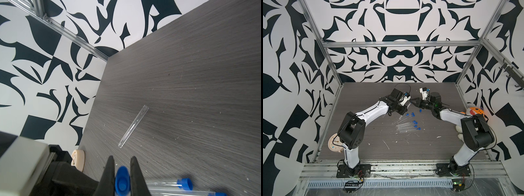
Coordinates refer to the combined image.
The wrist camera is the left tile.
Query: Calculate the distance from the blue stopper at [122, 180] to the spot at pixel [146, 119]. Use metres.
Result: 0.240
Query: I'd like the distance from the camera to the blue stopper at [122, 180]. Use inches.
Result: 2.7
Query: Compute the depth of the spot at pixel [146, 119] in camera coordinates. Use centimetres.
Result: 30.5
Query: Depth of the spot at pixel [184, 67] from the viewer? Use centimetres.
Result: 26.3
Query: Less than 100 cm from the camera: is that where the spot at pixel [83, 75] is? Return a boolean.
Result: True
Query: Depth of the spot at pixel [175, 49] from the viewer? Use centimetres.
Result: 30.4
